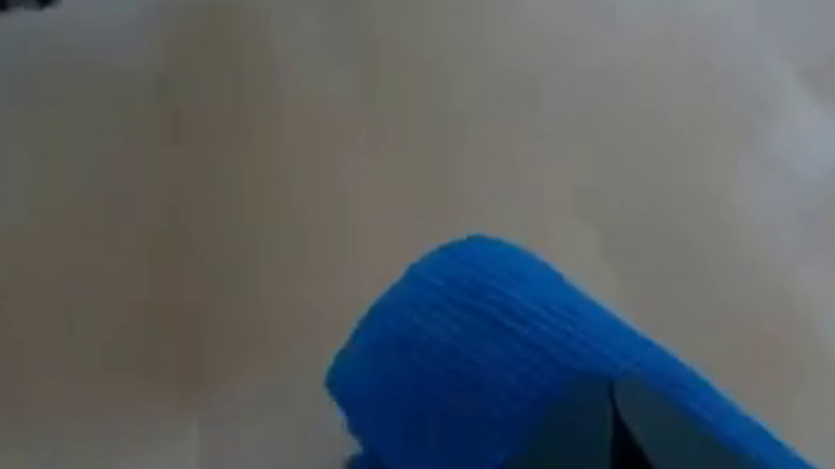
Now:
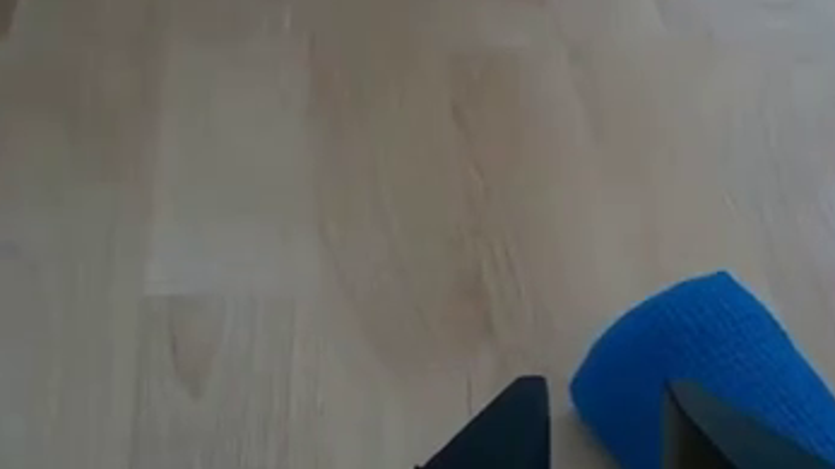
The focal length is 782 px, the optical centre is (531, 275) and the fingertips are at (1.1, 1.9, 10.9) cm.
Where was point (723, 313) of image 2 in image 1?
[489, 281]
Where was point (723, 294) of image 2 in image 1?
[485, 259]
